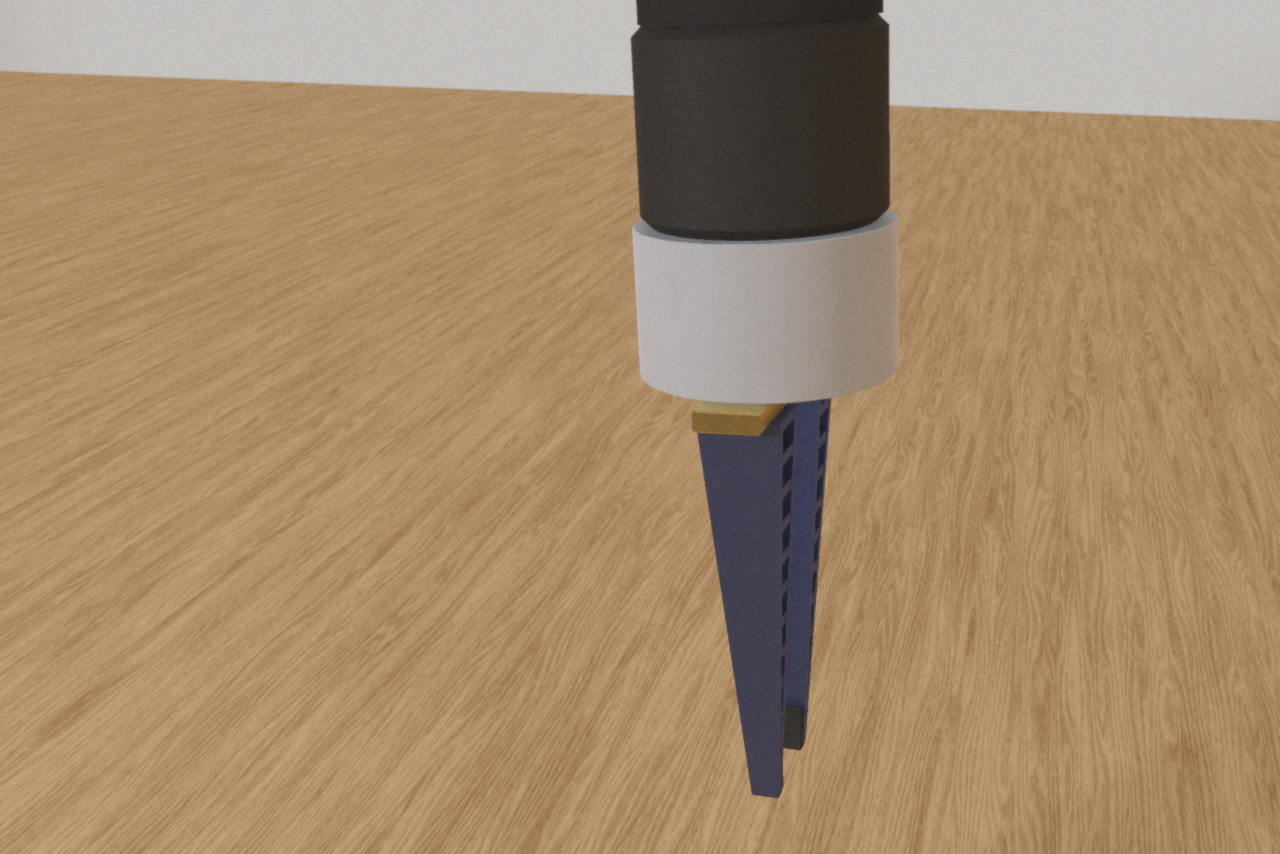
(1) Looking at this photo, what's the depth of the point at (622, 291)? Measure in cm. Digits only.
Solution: 209.7
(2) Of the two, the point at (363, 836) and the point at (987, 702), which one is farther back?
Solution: point at (987, 702)
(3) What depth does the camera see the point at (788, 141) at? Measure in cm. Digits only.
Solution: 35.9
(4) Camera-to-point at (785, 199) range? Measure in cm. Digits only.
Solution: 36.3
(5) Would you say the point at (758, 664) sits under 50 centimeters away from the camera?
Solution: yep
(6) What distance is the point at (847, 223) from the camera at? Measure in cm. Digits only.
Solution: 37.1
